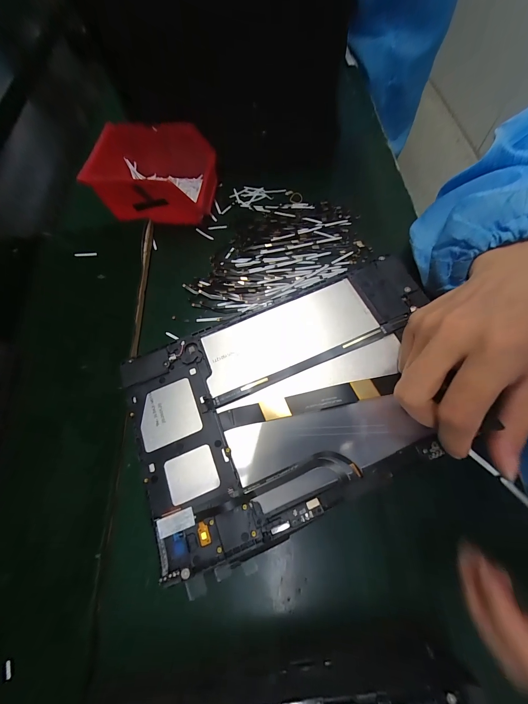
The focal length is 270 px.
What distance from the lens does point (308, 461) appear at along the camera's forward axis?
170 mm

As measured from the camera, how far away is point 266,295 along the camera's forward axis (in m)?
0.310

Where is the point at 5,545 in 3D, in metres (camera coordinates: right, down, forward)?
(-0.222, 0.166, 0.227)

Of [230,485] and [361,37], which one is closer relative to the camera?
[230,485]

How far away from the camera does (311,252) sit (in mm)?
331

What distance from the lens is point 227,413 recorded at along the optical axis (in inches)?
7.32

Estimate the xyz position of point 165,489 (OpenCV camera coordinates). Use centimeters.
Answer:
(-6.3, 8.8, 17.0)

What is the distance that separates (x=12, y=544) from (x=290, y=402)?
0.270 m

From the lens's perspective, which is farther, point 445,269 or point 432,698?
point 445,269

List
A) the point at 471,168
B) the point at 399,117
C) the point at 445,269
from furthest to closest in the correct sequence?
the point at 399,117 > the point at 471,168 > the point at 445,269

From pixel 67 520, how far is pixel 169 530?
0.141 meters

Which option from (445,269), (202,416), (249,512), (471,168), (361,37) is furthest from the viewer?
(361,37)

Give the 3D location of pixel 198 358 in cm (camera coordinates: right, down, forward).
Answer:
(-5.0, 0.5, 20.2)

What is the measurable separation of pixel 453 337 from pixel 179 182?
0.415 metres

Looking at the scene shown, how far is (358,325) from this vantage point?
0.202 meters

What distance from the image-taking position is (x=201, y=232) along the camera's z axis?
0.362 meters

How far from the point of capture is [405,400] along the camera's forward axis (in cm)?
14.4

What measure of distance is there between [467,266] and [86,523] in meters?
0.365

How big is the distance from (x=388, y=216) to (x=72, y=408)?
0.462 meters

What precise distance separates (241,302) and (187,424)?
168 mm

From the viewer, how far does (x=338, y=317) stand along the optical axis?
0.209 meters

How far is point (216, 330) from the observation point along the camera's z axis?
214 millimetres
